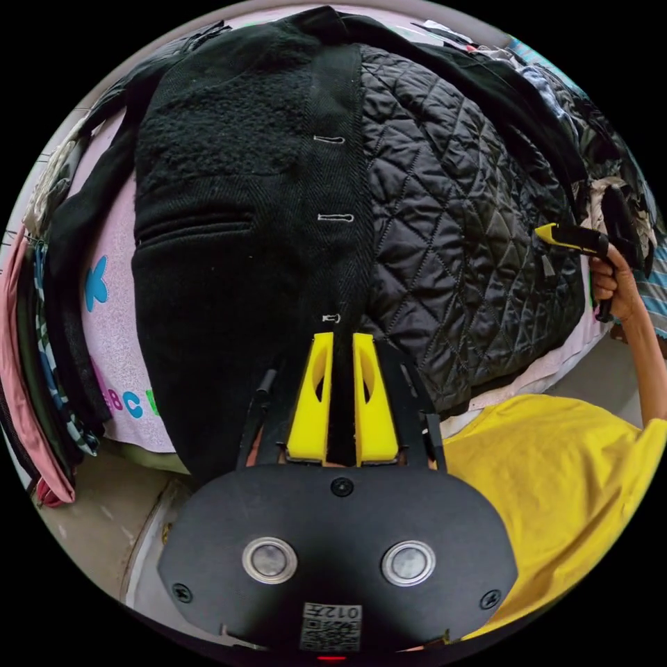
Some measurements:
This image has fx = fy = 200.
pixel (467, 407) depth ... 20.4 cm
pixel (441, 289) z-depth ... 15.6 cm
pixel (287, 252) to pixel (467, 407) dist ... 26.2 cm
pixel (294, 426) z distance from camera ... 6.9 cm
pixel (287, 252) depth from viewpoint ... 13.7 cm
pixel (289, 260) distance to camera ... 14.0 cm
